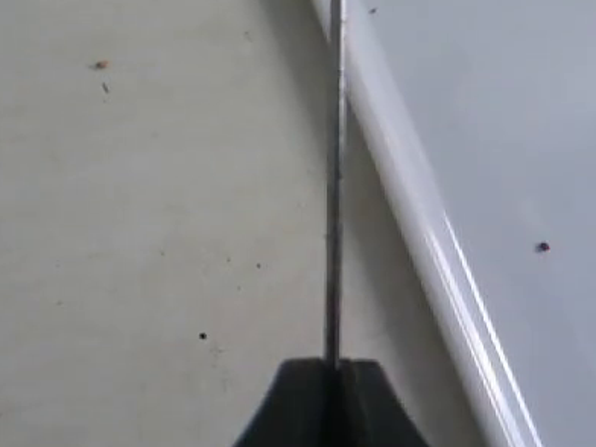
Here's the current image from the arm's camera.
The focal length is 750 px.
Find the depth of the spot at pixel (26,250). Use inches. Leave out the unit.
8.5

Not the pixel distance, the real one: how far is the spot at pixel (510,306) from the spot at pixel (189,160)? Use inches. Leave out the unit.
4.3

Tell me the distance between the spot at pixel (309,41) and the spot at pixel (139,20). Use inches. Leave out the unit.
2.1

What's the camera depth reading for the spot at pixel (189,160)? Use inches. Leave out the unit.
9.1

